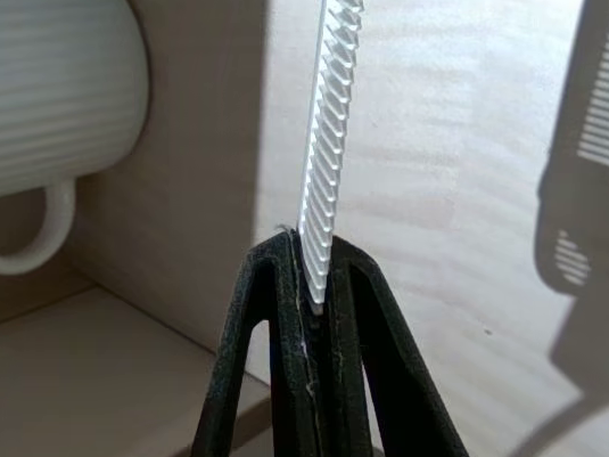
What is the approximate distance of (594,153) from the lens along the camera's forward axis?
0.204m

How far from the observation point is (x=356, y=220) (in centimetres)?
25.9

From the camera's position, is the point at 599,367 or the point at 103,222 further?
the point at 103,222

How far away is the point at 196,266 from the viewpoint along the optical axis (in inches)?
12.77

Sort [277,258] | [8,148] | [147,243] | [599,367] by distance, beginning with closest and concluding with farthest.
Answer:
[277,258] < [599,367] < [8,148] < [147,243]

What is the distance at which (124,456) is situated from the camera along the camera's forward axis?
0.869 feet

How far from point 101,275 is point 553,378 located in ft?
0.757

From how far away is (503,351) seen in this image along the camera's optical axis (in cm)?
23.5

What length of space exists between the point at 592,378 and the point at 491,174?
0.066 meters

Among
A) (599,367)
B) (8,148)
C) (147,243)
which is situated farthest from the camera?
(147,243)

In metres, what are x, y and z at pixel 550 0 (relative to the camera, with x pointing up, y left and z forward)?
(0.058, -0.063, 0.202)

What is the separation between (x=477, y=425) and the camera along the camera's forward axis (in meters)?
0.249

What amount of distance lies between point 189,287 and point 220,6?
0.122m

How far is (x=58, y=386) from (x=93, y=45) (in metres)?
0.138

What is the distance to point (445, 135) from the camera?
230mm

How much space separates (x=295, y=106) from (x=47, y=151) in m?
0.099

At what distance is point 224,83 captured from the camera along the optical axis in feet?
0.932

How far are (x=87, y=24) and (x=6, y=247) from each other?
0.355 feet

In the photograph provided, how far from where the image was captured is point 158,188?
326mm

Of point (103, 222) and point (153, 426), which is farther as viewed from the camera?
point (103, 222)

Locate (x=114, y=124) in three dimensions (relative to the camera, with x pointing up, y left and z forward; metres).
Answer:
(0.042, 0.078, 0.302)

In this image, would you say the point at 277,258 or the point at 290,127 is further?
the point at 290,127

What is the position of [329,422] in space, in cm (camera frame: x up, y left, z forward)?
(-2.5, -0.3, 9.5)
